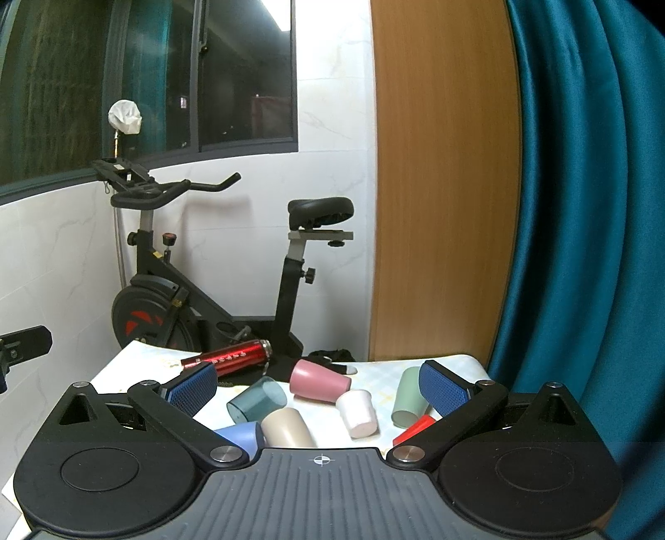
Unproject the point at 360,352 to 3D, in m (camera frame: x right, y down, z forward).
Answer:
(0.181, 0.311, 1.472)

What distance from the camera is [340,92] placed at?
3.614ft

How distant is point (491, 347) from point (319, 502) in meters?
0.80

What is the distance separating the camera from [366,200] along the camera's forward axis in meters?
1.25

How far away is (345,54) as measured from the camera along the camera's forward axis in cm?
104.6

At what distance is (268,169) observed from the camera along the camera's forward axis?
48.26 inches

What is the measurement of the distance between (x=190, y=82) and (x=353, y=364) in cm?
143.7

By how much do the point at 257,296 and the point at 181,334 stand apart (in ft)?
1.31

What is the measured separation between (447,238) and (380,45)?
17.72 inches

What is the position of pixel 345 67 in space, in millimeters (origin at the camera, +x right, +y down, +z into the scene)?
(93, -933, 1066)

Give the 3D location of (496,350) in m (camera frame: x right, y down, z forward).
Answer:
(0.440, 0.159, 0.693)

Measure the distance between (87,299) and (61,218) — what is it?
395mm

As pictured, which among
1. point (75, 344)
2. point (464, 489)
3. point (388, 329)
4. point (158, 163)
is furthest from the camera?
point (158, 163)

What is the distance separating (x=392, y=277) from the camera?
675 millimetres

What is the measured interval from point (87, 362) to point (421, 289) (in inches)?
56.53

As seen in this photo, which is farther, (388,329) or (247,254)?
(247,254)

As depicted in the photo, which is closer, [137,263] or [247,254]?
[137,263]

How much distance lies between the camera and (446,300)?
0.68 metres

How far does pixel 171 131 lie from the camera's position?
1249 mm

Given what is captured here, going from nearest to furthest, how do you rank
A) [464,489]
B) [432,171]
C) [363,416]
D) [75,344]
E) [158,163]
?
[464,489]
[363,416]
[432,171]
[75,344]
[158,163]

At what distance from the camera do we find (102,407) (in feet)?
0.21

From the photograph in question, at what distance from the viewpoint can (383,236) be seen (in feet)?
2.12

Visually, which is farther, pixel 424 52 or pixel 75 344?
pixel 75 344
